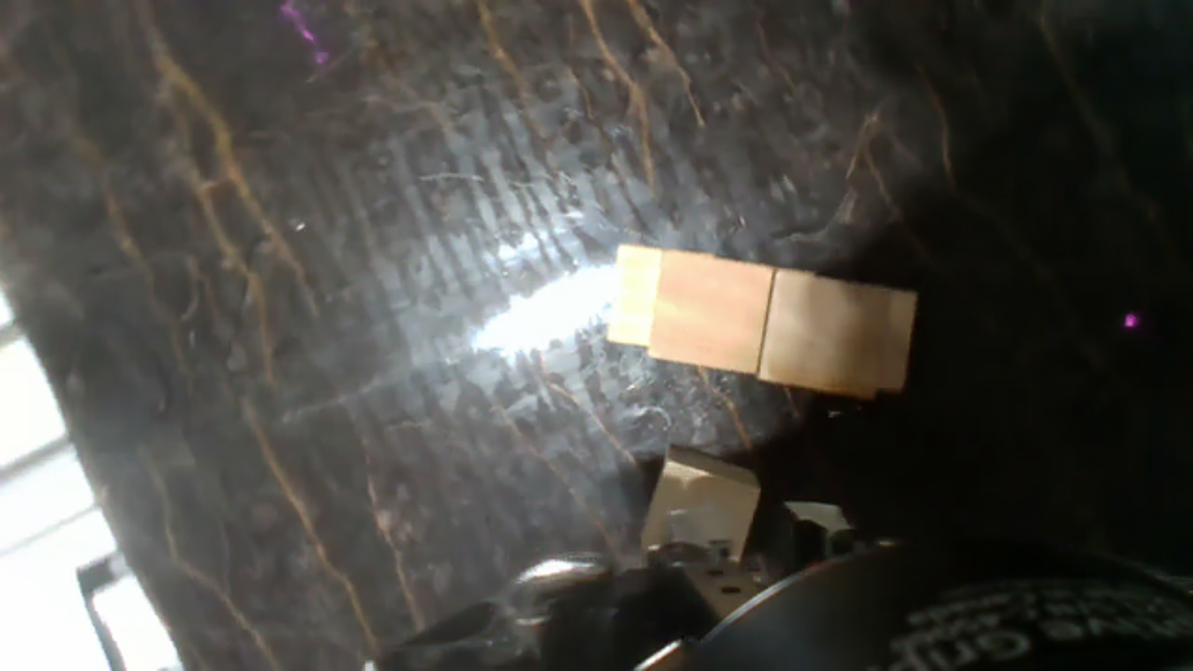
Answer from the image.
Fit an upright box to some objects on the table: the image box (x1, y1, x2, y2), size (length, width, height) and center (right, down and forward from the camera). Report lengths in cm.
wooden block: [759, 270, 915, 399]; [4.2, 3.0, 5.7]; [6.9, 0.0, 25.1] cm

